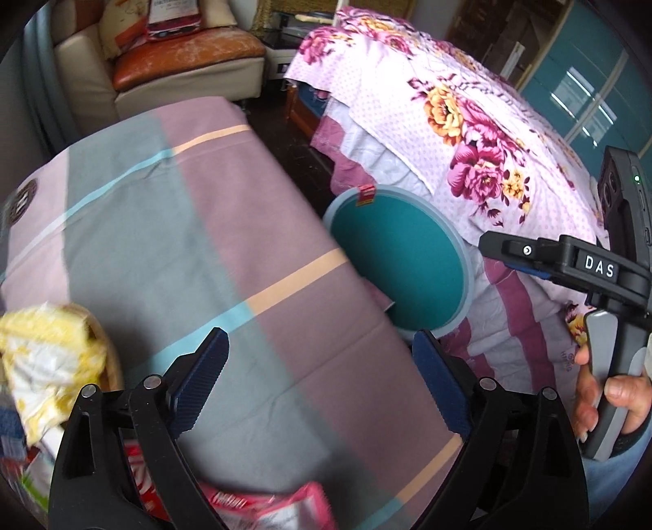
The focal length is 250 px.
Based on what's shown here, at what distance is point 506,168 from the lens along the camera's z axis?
0.994 feet

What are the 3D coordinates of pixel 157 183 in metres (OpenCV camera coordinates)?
(-0.169, -0.085, 0.211)

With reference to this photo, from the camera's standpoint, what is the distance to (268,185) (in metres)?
0.239

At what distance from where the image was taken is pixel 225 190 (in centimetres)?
22.4

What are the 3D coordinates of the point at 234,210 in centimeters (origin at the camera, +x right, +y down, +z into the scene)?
(-7.7, -5.0, 21.7)

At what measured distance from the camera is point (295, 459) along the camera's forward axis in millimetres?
140

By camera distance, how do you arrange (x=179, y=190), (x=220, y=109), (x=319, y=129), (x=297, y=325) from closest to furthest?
1. (x=297, y=325)
2. (x=179, y=190)
3. (x=220, y=109)
4. (x=319, y=129)

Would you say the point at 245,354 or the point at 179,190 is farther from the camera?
the point at 179,190

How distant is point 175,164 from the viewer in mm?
226

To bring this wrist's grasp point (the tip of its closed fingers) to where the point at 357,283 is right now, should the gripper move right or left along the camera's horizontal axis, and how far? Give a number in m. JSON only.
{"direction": "right", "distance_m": 0.034}

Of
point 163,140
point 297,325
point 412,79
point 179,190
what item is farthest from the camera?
point 412,79

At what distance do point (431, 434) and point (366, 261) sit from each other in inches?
15.02

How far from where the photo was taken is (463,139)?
1.067 ft

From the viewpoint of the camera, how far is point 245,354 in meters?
0.167

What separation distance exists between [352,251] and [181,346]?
0.371m

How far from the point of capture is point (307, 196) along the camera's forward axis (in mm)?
919

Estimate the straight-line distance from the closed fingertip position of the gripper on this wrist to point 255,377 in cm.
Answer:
7.1

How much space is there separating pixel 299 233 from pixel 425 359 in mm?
157

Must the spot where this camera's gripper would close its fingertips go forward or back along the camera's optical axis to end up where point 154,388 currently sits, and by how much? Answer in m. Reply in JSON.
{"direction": "back", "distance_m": 0.068}

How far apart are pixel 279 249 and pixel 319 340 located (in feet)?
0.271

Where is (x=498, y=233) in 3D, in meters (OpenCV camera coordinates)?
(0.120, -0.022, 0.136)

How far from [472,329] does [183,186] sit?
57.6cm

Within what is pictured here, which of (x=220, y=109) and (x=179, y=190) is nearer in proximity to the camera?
(x=179, y=190)

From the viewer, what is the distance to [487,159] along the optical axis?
0.317m

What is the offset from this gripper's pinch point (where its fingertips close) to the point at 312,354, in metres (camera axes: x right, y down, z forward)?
(-0.004, 0.032, 0.048)

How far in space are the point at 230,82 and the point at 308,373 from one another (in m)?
1.115
